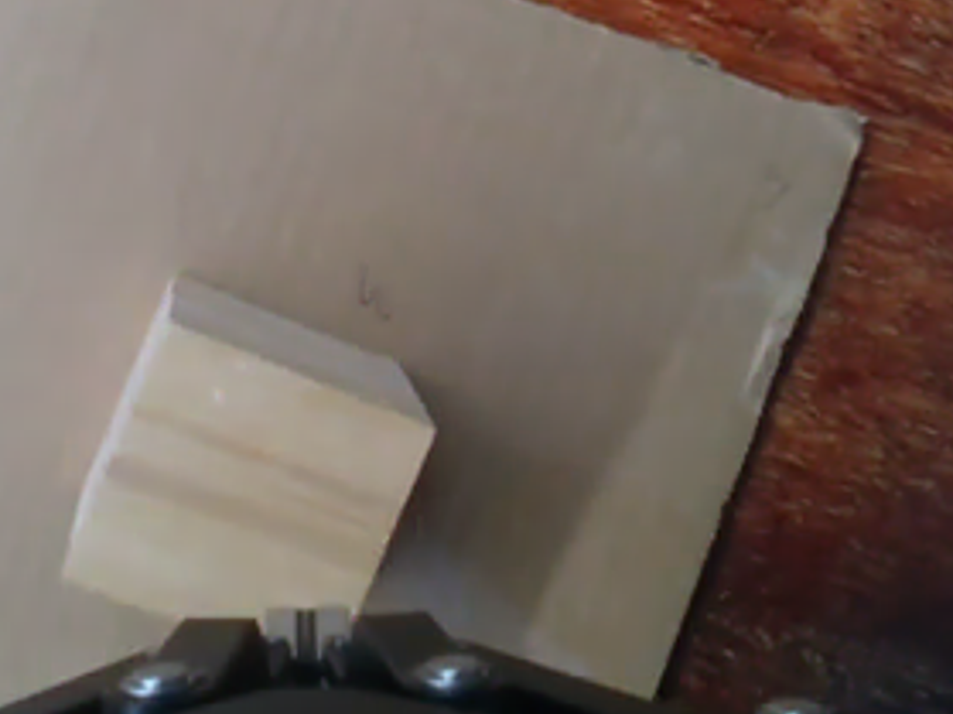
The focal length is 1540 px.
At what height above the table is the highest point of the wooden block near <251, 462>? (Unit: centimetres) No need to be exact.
Its top is 6 cm up.

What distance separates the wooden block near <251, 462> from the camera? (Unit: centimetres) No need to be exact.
Roughly 31 cm.

